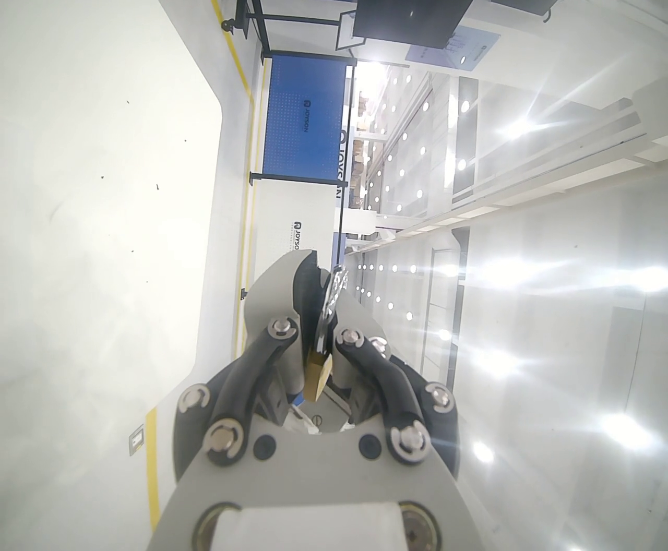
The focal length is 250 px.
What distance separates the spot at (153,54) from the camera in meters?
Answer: Approximately 0.30m
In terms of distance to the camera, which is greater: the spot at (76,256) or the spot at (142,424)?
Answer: The spot at (142,424)
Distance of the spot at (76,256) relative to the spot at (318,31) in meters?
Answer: Approximately 2.89m
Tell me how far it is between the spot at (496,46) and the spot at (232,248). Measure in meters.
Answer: Approximately 3.11m
